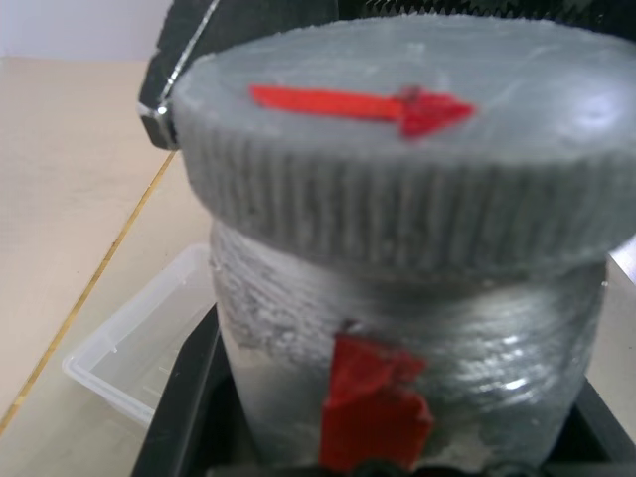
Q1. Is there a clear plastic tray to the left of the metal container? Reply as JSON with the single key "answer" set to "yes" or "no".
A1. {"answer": "yes"}

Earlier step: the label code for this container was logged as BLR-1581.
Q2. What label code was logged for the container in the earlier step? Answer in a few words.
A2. BLR-1581

Q3. distance between the jar at (x=398, y=329) and the spot at pixel (x=566, y=217) (inches)?
A3. 1.0 in.

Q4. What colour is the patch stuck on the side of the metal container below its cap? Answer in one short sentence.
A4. The patch is red.

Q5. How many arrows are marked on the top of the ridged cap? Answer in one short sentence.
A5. There is one arrow on top of the cap.

